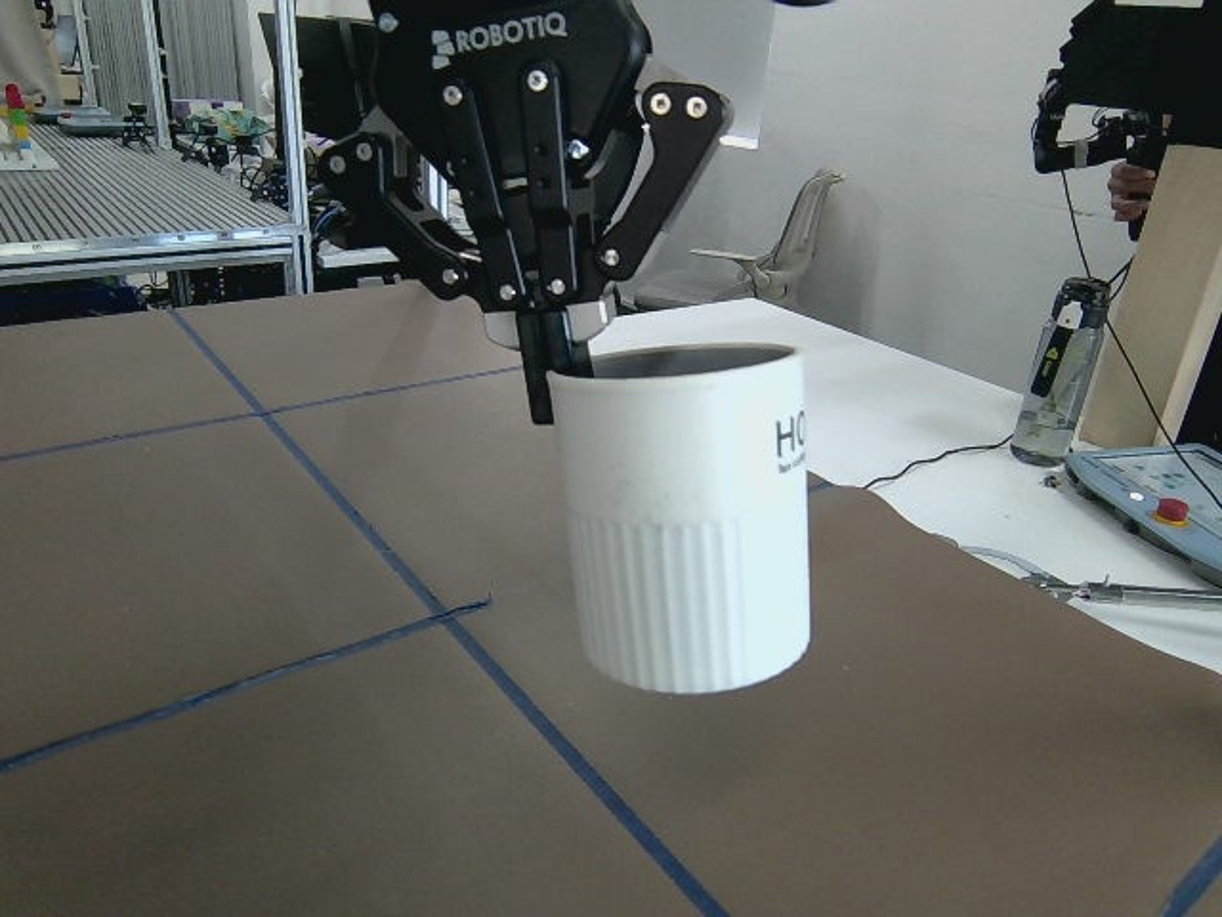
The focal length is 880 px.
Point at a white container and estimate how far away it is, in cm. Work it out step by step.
Position in the image: (680, 438)
Opposite edges: (569, 531), (806, 508)
Span in the image = √((806 − 569)² + (531 − 508)²) = 238 px
Real span ≈ 7.6 cm
Depth = focal length × real span ÷ span in the image = 880 × 7.6 ÷ 238 = 28.1 cm
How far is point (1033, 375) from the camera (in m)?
1.120
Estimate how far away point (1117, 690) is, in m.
0.577
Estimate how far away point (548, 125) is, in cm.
26.3
